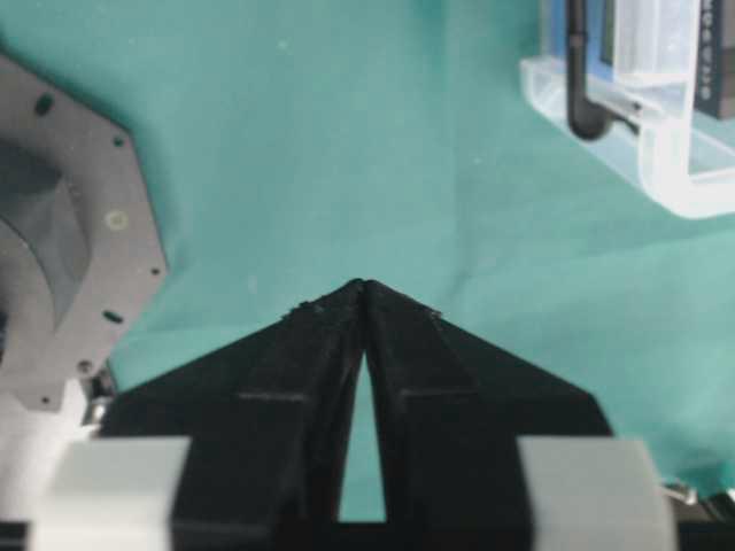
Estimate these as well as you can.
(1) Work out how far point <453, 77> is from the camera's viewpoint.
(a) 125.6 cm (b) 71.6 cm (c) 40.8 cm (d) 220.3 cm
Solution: (c) 40.8 cm
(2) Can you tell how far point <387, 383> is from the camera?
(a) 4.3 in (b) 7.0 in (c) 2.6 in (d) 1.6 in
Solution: (a) 4.3 in
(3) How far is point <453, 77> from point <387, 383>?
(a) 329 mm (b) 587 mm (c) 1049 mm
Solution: (a) 329 mm
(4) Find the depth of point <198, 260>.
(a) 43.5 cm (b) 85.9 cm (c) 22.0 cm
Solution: (a) 43.5 cm
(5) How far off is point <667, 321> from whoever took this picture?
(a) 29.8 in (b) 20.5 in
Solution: (b) 20.5 in
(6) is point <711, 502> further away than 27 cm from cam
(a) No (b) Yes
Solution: (b) Yes
